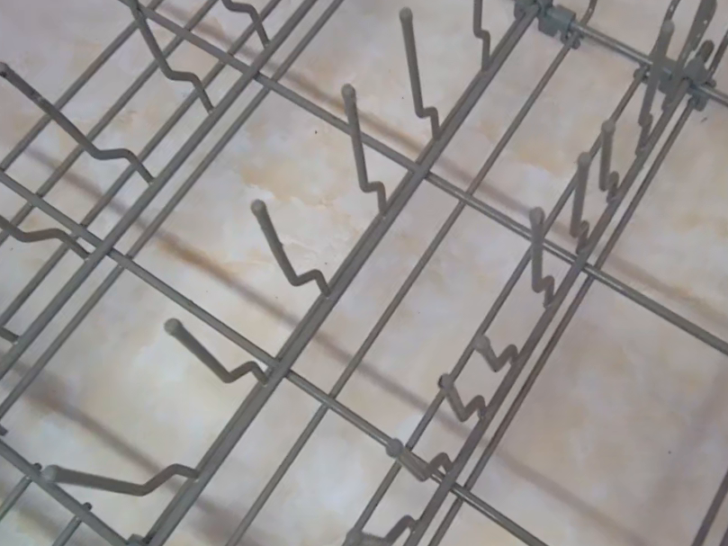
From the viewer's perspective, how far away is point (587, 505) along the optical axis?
0.25 metres

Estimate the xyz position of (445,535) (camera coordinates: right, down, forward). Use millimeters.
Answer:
(36, 110, 253)

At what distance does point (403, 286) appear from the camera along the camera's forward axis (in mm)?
298

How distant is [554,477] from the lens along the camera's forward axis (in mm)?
255

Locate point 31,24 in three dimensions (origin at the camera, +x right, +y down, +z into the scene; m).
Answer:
(-0.189, -0.130, 0.416)

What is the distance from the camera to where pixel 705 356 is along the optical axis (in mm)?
266

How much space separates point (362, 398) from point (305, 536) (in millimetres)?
63

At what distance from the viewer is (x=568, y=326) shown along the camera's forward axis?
0.921ft

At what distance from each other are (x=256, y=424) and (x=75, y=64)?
233 mm

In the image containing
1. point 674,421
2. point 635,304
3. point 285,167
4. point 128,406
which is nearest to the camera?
point 674,421

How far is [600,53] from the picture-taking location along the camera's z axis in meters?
0.33

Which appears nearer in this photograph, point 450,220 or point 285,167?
point 450,220

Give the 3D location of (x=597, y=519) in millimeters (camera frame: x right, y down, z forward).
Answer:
(104, 103, 245)

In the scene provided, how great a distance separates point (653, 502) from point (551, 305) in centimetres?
9.6

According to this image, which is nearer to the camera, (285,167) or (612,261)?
(612,261)

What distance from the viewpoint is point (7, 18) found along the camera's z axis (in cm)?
42.1

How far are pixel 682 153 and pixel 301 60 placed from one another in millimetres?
211

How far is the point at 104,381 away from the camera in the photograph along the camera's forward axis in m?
0.31

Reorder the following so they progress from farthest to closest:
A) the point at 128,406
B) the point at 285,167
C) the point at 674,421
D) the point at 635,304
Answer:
the point at 285,167 → the point at 128,406 → the point at 635,304 → the point at 674,421

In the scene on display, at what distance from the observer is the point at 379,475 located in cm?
26.6

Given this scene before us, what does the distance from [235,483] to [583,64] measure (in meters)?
0.27

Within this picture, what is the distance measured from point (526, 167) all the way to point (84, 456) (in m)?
0.25

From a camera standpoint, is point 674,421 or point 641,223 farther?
point 641,223
